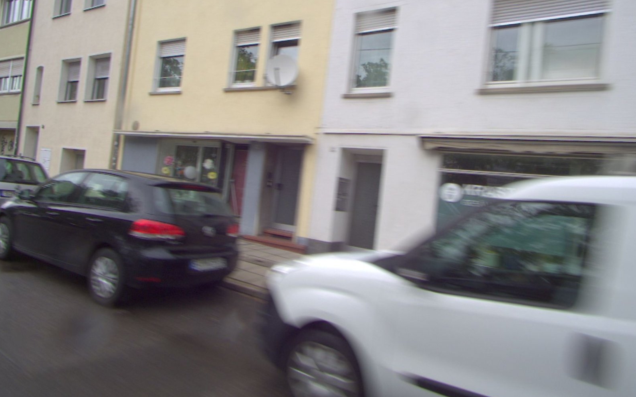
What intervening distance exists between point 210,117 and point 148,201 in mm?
6513

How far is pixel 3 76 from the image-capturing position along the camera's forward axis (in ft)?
56.1

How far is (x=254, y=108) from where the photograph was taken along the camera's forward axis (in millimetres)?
9665

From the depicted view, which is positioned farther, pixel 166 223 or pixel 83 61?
pixel 83 61

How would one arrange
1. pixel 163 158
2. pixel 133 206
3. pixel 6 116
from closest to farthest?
pixel 133 206 → pixel 163 158 → pixel 6 116

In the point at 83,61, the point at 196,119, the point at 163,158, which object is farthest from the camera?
the point at 83,61

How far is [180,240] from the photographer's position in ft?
14.5

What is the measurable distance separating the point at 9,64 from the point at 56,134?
19.6ft

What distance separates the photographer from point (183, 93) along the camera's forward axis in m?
11.0

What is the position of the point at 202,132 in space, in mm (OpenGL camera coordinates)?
(-3089, 1702, -10495)

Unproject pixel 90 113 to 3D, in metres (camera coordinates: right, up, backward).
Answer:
(-7.53, 2.72, -12.96)

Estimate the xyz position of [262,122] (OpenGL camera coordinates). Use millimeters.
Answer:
(-1342, 1767, -9517)

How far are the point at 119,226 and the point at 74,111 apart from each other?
11.6m

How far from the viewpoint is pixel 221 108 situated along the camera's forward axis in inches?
401

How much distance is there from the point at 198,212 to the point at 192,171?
604 centimetres

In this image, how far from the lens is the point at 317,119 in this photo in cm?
874

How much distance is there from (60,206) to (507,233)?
16.9 feet

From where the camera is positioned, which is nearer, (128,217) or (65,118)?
(128,217)

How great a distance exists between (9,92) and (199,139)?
38.3 feet

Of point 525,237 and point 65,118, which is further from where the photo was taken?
point 65,118

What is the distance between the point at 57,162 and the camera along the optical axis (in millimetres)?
13795

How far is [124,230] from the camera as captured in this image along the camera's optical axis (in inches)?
172

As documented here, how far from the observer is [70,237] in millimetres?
4662
